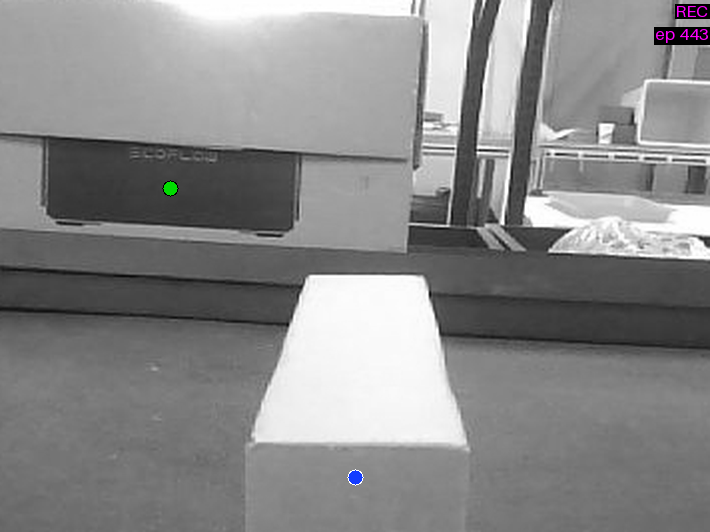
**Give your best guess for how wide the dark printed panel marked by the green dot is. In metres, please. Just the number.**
0.074

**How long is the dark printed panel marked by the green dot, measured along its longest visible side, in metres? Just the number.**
0.235

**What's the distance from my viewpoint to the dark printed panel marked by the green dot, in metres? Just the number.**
0.926

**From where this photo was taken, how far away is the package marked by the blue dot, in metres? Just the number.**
0.235

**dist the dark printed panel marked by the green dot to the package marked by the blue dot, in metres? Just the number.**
0.730

